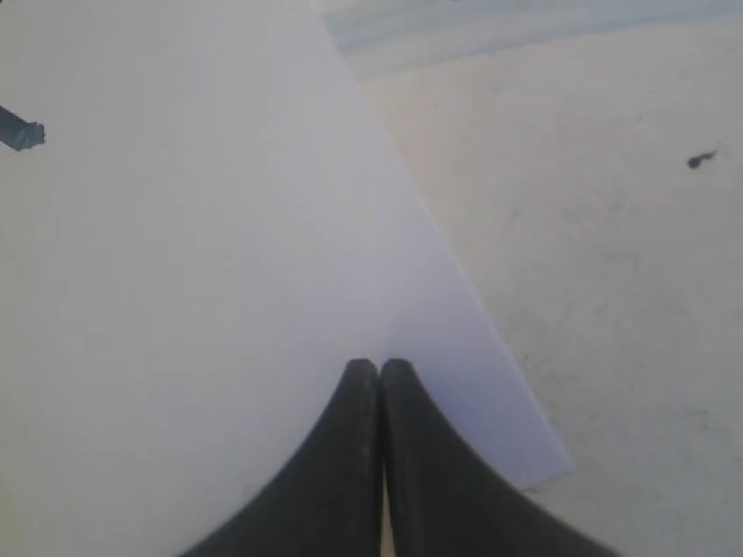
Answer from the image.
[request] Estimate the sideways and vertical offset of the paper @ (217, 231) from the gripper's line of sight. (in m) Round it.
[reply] 0.04 meters left and 0.03 meters up
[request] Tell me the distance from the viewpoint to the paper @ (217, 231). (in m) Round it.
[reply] 0.15 meters
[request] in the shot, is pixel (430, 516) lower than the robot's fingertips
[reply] yes
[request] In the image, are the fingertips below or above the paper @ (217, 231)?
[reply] below
